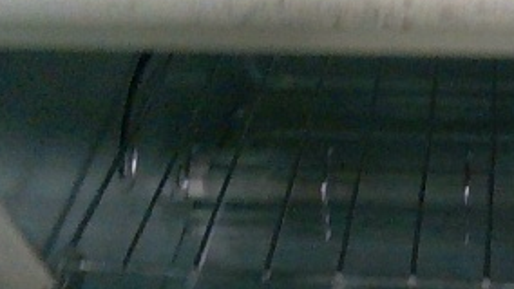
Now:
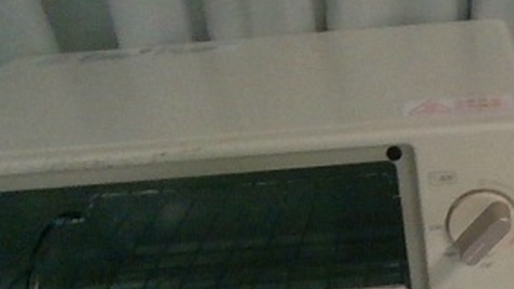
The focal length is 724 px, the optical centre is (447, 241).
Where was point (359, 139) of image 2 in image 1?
out of view
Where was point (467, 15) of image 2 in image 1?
out of view
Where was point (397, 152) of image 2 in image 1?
out of view
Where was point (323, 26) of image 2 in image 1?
out of view
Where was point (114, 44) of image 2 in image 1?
out of view
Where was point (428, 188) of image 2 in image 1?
out of view
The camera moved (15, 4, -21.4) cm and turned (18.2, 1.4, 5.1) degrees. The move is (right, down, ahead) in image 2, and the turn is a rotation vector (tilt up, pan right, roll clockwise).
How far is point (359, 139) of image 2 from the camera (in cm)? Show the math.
In image 1: out of view, so can't triangulate
Estimated depth ≈ 34.0 cm
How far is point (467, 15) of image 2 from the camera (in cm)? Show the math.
In image 1: out of view, so can't triangulate
Estimated depth ≈ 50.8 cm
